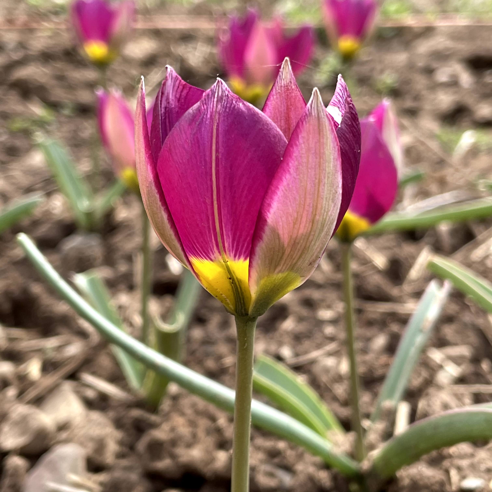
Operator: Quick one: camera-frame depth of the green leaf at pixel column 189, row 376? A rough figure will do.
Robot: 20 cm
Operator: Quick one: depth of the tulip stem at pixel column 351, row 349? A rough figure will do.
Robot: 23 cm
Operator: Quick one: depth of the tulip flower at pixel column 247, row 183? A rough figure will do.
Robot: 16 cm
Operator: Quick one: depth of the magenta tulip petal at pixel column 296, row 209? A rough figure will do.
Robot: 16 cm
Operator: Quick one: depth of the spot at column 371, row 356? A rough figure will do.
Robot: 31 cm
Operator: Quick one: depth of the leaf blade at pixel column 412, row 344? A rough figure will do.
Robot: 25 cm
